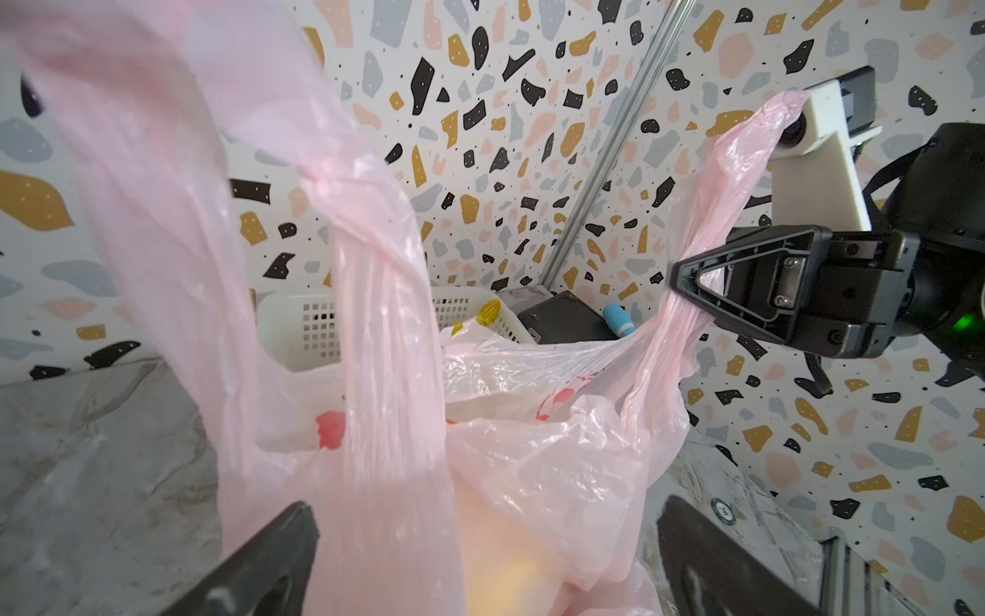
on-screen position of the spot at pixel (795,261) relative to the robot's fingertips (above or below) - Above
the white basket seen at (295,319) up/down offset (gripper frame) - 10.4 cm down
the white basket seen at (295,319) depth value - 42.9 cm
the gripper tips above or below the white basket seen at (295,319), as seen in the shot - Below
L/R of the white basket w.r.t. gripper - Left
